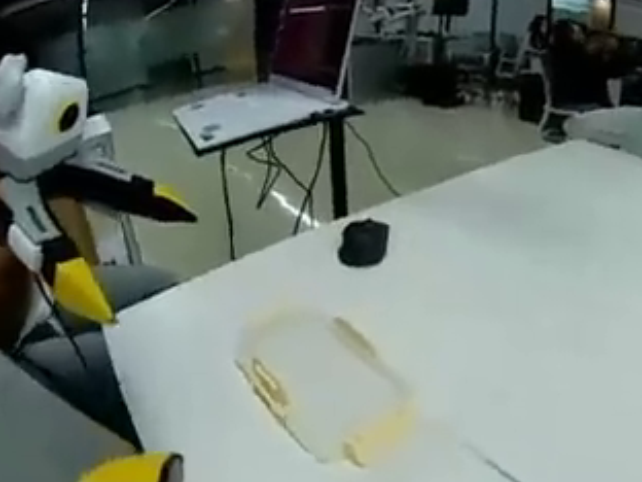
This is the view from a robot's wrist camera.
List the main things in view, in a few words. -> white table, small black object, clear yellow-edged item, robot gripper, stand with screen, cables, chairs
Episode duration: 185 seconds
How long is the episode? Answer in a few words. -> 185 seconds
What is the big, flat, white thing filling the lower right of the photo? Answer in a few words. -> a white tabletop
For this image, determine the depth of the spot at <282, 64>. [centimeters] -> The spot at <282, 64> has a depth from the camera of 87.9 cm.
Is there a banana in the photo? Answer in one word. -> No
